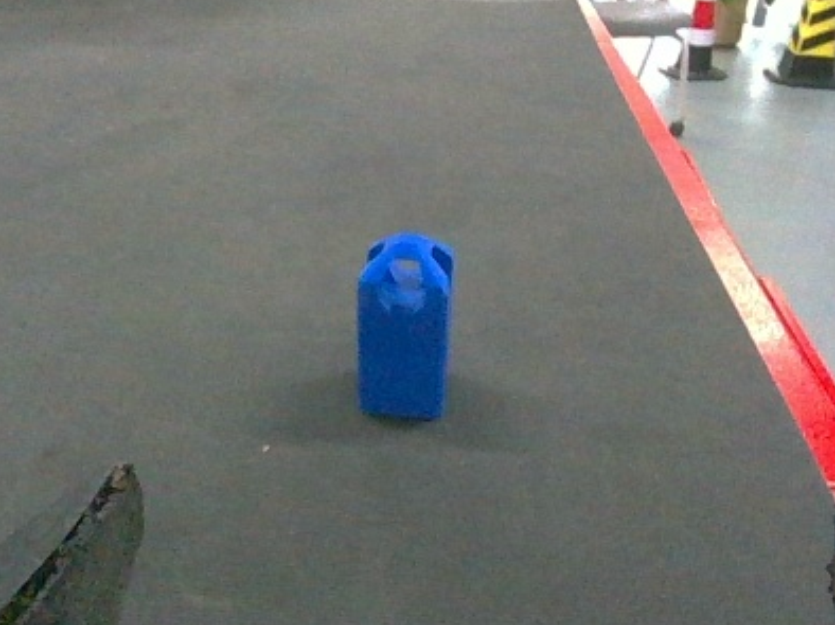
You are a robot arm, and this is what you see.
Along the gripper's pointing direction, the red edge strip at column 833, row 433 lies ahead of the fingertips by 288 mm.
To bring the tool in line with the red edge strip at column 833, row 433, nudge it right.
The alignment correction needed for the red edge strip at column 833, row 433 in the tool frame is 213 mm to the right and 215 mm down.
